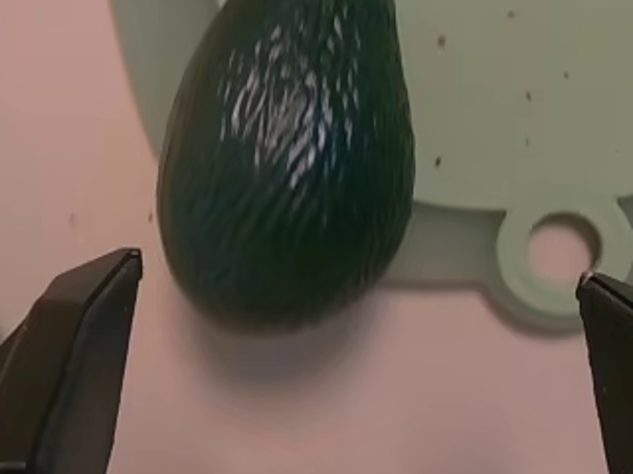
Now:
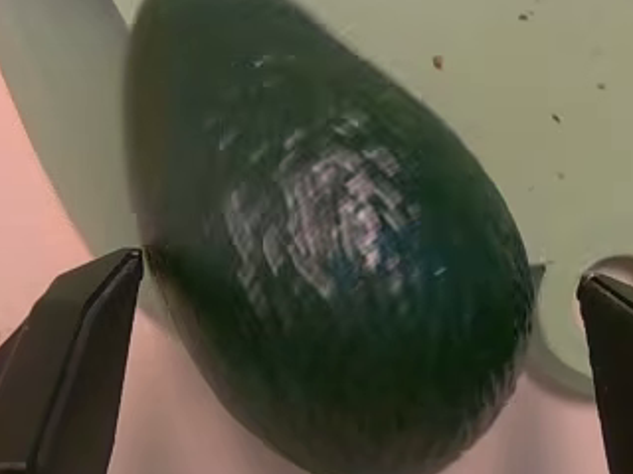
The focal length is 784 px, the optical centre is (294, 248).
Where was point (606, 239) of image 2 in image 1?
[556, 197]
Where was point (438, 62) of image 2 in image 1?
[442, 40]
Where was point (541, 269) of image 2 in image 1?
[501, 215]
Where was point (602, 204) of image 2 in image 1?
[557, 168]
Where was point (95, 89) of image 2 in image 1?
[179, 30]
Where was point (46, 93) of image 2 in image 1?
[141, 28]
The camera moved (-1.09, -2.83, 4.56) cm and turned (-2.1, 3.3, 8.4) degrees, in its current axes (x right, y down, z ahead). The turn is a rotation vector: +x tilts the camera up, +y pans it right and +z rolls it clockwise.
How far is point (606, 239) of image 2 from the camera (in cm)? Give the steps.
Same point in image 1: (556, 197)
Lens distortion: small
Without the rotation = (556, 197) rotated by (2.1, -3.3, -8.4) degrees = (496, 135)
Parallax in x = 496 − 606 = -110 px
Pixels from centre = 496 − 294 = 202 px
Depth = (focal length × move right − pixels from centre × move ahead) / parallax = (784 × (-1.09) − 202 × 4.56) / (-110) = (-854.56 − 921.12) / (-110) = -1775.68 / (-110) = 16.1 cm
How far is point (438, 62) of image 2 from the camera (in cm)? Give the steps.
Same point in image 1: (442, 40)
Lens distortion: small
Without the rotation = (442, 40) rotated by (2.1, -3.3, -8.4) degrees = (363, -5)
Parallax in x = 363 − 438 = -75 px
Pixels from centre = 363 − 294 = 69 px
Depth = (focal length × move right − pixels from centre × move ahead) / parallax = (784 × (-1.09) − 69 × 4.56) / (-75) = (-854.56 − 314.64) / (-75) = -1169.2 / (-75) = 15.6 cm
